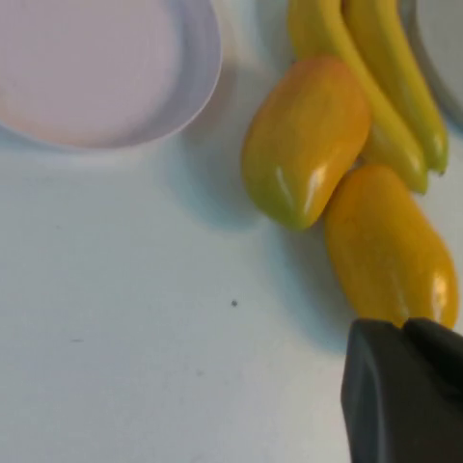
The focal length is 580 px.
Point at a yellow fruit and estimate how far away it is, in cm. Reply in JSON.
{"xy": [392, 259], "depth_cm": 32.1}
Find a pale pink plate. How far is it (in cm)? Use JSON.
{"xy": [70, 72], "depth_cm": 32.6}
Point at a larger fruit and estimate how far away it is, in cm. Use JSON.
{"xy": [316, 26], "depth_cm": 38.4}
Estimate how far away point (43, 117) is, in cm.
30.9
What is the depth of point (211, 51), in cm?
35.4
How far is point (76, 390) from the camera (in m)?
0.275
